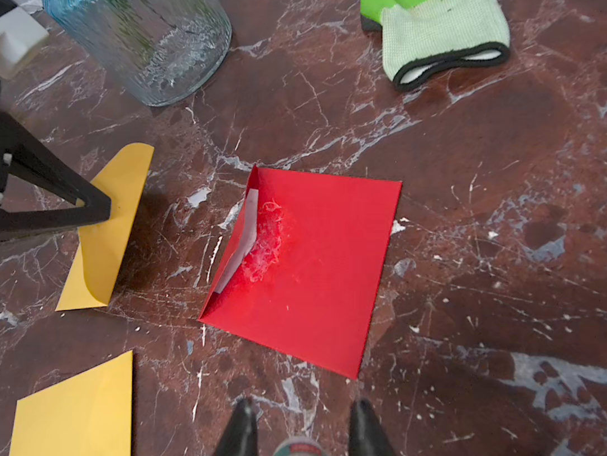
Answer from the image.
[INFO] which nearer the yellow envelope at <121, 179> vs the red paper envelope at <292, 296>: red paper envelope
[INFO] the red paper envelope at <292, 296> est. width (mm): 99
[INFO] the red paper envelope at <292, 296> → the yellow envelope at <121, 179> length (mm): 149
